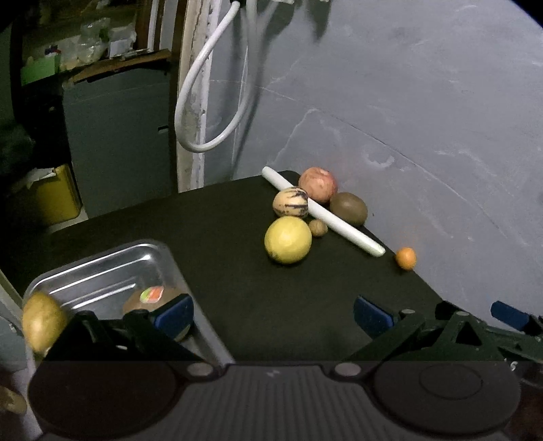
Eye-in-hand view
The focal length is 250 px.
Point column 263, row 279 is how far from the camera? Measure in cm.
29.2 cm.
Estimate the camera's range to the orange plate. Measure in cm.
No orange plate visible.
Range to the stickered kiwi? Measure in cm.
19.4 cm.
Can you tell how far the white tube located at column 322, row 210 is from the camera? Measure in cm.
38.1 cm.
